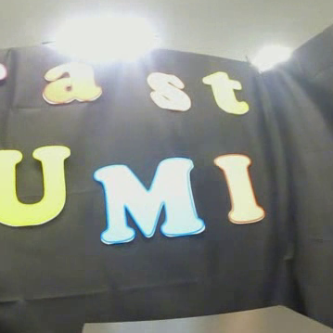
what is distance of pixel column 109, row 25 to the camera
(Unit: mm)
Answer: about 2251 mm
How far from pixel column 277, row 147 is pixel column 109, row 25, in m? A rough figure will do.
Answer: about 1.81 m
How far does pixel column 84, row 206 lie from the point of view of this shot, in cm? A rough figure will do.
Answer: about 99 cm
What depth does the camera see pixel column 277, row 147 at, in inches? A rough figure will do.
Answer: about 49 in
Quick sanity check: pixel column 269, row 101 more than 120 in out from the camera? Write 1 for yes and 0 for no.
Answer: 0
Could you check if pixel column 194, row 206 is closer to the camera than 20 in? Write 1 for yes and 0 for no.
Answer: 0
